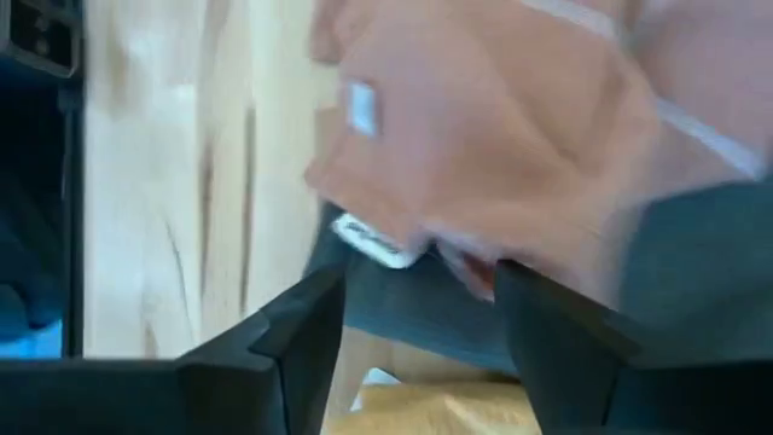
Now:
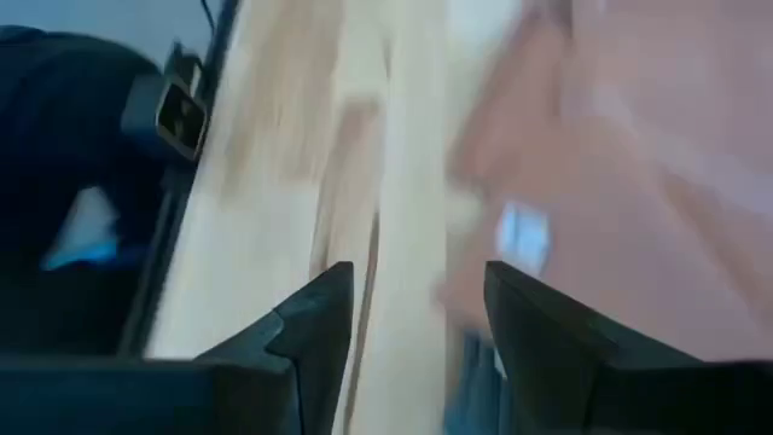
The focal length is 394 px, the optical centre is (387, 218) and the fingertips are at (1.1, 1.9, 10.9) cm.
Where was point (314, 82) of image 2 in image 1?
out of view
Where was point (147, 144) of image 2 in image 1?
[12, 68]
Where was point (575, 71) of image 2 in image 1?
out of view
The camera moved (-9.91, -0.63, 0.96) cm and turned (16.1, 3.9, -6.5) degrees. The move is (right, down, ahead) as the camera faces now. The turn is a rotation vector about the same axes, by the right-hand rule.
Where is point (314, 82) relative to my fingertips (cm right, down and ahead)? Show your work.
In image 1: out of view, so can't triangulate
Depth by eye ≈ 30.0 cm
Right of the camera = (x - centre x) * depth / focal length = (314 - 387) * 30.0 / 394 = -5.6 cm
Down from the camera = (y - centre y) * depth / focal length = (82 - 218) * 30.0 / 394 = -10.4 cm
From the fingertips = (right, down, depth) - fingertips = (-5.6, -10.4, 30.0) - (1.1, 1.9, 10.9) = (-6.7, -12.3, 19.1) cm
If I closed now, would that point be between the fingertips? no
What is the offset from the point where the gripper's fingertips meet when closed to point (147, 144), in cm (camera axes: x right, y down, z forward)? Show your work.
In image 1: (12, 68)
Lens distortion: small
With the camera's turn undone = (12, 68) rotated by (-16.1, -3.9, 6.5) degrees = (4, 138)
Parallax in x = 4 - 147 = -143 px
Pixels from centre = 4 - 387 = -383 px
Depth = (focal length * move right - pixels from centre * move ahead) / parallax = (394 * (-9.91) - (-383) * 0.96) / (-143) = (-3904.54 - (-367.68)) / (-143) = -3536.86 / (-143) = 24.7 cm
Right of the camera ≈ -15.2 cm
Down from the camera ≈ -4.7 cm
From the fingertips = (right, down, depth) - fingertips = (-15.2, -4.7, 24.7) - (1.1, 1.9, 10.9) = (-16.3, -6.6, 13.8) cm
If I closed now, would that point be between the fingertips? no
